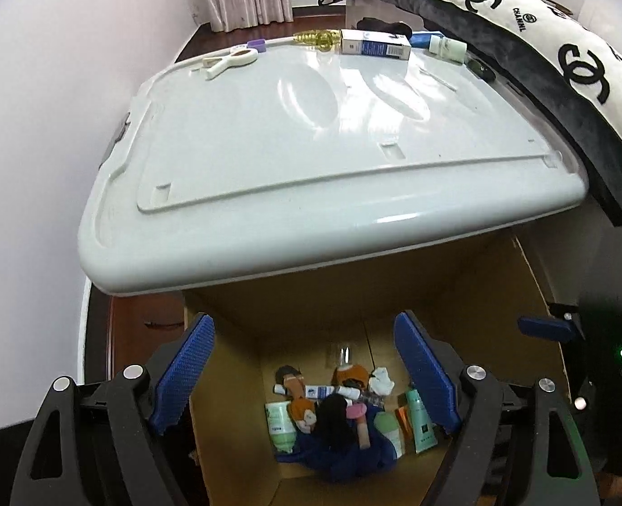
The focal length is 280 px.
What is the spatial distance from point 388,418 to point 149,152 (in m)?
0.528

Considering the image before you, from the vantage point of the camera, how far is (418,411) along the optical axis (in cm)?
39.2

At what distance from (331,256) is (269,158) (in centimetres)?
11.5

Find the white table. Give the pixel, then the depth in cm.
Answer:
(326, 142), 25.7 cm

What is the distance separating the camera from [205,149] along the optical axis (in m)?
0.261

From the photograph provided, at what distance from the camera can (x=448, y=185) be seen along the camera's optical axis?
22.6 cm

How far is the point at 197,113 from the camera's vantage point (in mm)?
300

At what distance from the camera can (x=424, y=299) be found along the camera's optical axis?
0.462 meters

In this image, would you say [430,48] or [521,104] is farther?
[430,48]

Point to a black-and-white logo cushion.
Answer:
(574, 65)

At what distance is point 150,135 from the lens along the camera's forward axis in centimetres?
28.7

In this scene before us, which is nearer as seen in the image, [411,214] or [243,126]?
[411,214]

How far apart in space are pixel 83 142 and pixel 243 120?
1.740ft

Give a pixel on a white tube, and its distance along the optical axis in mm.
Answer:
(448, 48), 343 mm

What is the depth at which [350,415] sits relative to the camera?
15.96 inches

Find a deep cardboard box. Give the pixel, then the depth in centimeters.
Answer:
(231,458), 22.2 centimeters

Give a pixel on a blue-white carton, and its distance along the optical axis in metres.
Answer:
[375,44], 0.343 metres

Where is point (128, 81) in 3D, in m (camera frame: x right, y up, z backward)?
(-0.612, 0.573, -0.652)

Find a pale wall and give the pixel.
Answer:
[33, 133]

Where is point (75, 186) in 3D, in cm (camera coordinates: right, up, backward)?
(-53.9, 14.8, -45.4)

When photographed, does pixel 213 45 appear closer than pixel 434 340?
No

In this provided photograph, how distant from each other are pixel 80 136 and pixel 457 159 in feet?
2.498

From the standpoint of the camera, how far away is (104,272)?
0.630ft
